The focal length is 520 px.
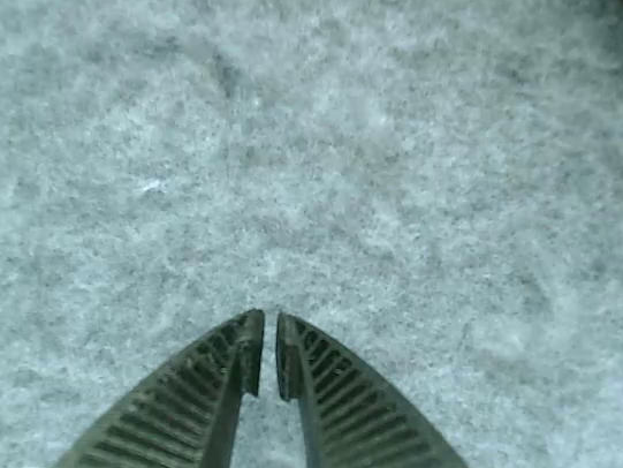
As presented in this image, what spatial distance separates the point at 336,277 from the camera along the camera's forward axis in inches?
5.41

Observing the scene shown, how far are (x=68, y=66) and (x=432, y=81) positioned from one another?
10.3 centimetres

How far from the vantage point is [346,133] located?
14.2 cm

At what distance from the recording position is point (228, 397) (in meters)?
0.097

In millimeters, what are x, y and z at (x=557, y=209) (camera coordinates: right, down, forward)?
(65, -7, 138)

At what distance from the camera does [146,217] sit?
14.1cm

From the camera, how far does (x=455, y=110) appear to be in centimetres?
14.2

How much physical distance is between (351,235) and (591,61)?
0.081m

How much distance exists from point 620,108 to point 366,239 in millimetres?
77

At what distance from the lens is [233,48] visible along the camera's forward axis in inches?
5.77

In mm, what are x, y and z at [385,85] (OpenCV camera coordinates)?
(20, -41, 144)

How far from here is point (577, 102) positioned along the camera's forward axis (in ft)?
0.463

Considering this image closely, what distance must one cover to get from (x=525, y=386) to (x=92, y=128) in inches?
5.30

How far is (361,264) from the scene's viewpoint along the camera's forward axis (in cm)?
13.8

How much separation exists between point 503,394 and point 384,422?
0.187 ft

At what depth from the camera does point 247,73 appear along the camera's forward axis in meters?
0.145

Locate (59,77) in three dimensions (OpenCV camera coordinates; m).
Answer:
(-0.072, -0.044, 0.147)

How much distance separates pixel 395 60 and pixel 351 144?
0.027 meters
